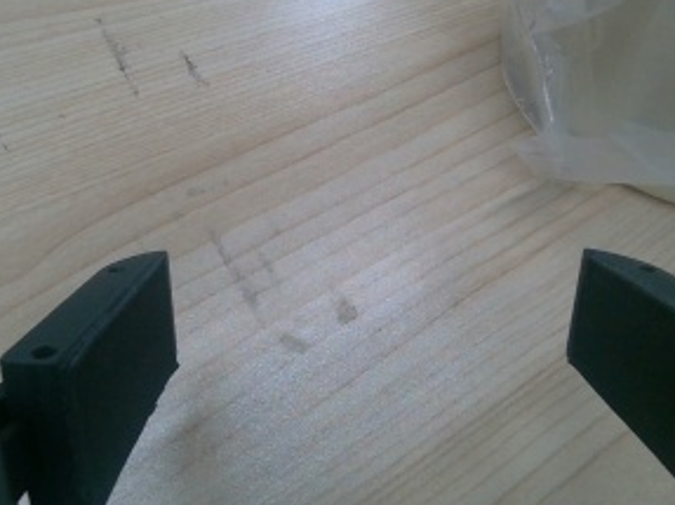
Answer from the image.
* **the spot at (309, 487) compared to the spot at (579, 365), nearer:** The spot at (579, 365).
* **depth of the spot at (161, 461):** 118 mm.
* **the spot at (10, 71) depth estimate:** 166 mm.
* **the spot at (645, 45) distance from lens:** 128 mm.
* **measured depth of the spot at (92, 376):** 67 mm.
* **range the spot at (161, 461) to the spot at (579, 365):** 94 mm.
